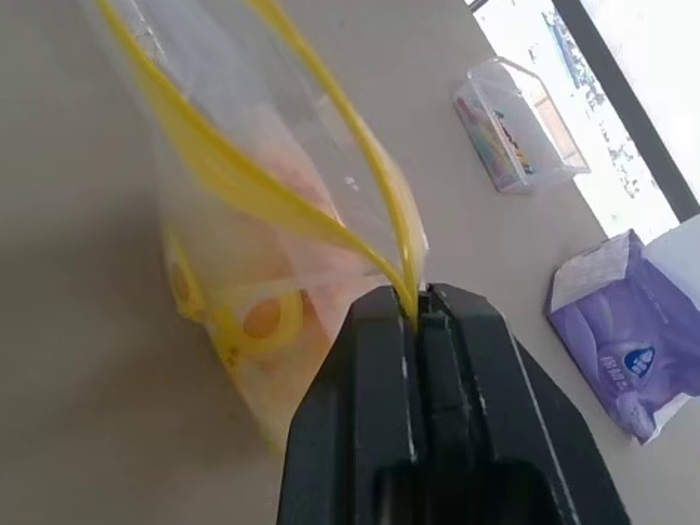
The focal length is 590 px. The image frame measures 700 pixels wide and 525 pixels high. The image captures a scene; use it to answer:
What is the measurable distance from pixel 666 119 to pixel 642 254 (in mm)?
463

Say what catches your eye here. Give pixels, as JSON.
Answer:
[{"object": "orange snack", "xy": [266, 264]}]

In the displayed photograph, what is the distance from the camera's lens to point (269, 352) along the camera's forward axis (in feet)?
0.472

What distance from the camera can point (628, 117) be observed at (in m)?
0.780

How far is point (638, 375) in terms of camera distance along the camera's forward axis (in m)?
0.384

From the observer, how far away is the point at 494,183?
1.456ft

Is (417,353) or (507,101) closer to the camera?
(417,353)

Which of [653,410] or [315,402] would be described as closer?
[315,402]

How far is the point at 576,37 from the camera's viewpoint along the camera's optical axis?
2.634ft

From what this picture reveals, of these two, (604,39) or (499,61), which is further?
(604,39)

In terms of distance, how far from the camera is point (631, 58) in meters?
0.779

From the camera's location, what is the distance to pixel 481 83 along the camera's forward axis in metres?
0.457

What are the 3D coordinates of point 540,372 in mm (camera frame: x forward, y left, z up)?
(72, -24, -14)

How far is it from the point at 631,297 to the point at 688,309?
0.051 metres

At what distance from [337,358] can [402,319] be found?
0.037 feet

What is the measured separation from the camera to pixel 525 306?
0.388 metres

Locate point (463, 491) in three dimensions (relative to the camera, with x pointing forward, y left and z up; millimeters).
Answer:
(64, -13, -25)

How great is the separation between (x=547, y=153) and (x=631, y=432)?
0.727 feet
